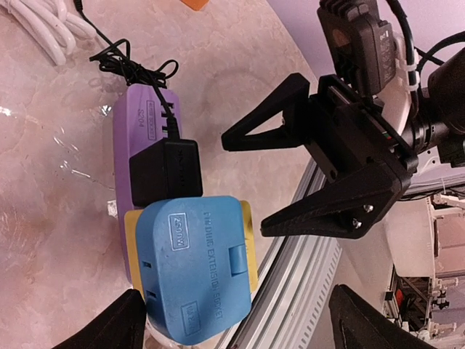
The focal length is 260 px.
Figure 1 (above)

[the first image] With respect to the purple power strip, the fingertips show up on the right side of the frame.
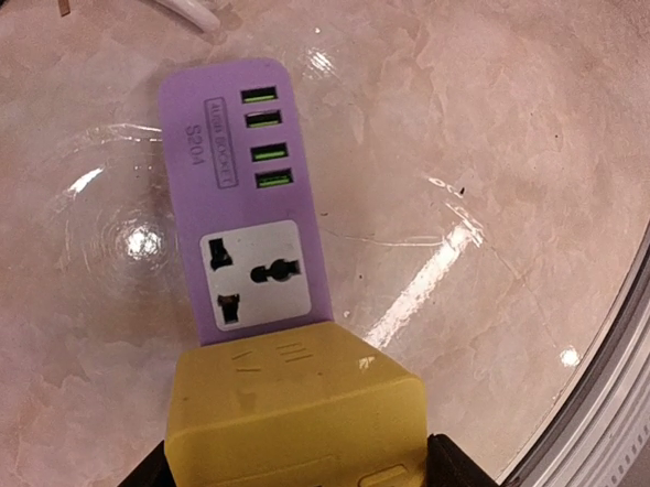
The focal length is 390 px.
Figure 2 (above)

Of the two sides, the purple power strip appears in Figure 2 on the left.
